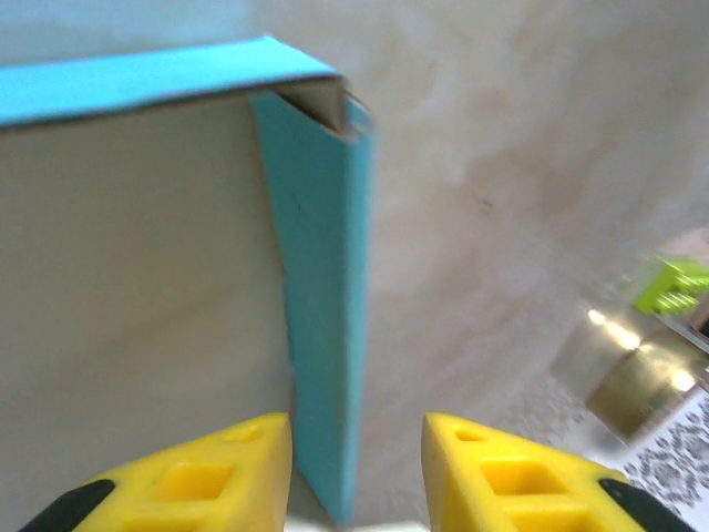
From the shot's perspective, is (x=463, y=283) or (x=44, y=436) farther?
(x=463, y=283)

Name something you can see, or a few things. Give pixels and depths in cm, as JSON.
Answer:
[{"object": "paper box", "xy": [133, 277], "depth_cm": 7.8}]

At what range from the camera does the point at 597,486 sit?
0.205ft

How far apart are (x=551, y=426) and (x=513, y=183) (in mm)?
294

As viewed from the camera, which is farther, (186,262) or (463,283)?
(463,283)

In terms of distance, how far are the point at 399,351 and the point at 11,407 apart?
0.333 feet

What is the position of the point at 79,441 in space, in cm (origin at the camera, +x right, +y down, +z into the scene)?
(-6.1, 3.8, 9.5)

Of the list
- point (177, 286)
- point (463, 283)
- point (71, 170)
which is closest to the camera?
point (71, 170)

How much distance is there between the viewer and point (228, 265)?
0.09 meters

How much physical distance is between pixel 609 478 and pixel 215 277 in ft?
0.25

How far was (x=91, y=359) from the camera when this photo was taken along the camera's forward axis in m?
0.08

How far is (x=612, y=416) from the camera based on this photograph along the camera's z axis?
34.4cm

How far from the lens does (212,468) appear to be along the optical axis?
2.72 inches

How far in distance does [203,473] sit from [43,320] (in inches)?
1.49

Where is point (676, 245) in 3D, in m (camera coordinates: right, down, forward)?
(0.173, -0.014, 0.232)

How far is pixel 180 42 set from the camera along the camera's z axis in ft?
0.20

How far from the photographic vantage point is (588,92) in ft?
0.37

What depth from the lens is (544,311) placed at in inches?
7.49
